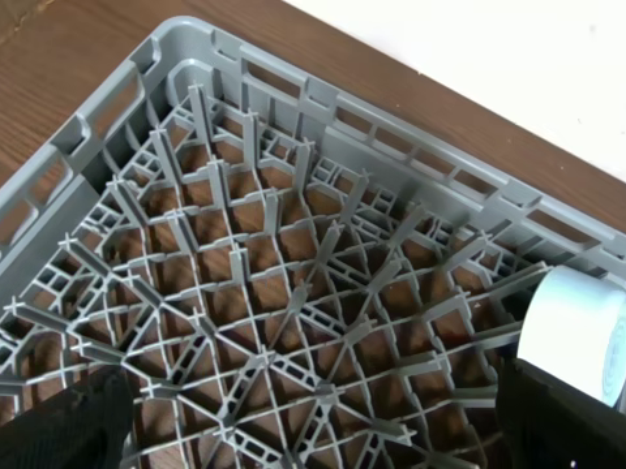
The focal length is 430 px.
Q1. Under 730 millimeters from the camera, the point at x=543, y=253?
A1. yes

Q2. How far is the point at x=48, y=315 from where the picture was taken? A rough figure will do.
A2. 34 centimeters

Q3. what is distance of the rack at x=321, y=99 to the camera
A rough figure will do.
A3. 38 centimeters

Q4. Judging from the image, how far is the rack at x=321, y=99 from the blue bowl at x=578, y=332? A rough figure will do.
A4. 27 centimeters

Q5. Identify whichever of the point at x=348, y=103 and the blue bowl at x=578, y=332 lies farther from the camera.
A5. the point at x=348, y=103

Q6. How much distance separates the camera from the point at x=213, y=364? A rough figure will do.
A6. 35 centimeters

